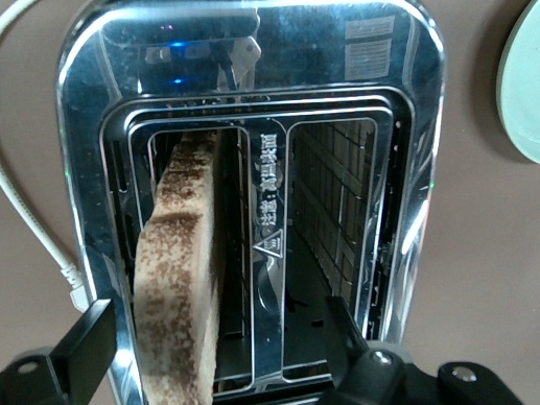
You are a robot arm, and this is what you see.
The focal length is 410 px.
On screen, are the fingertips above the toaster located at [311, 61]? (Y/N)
N

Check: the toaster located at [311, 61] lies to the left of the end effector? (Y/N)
N

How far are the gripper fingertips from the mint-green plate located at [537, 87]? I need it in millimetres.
365

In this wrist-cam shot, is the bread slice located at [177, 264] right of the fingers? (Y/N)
N

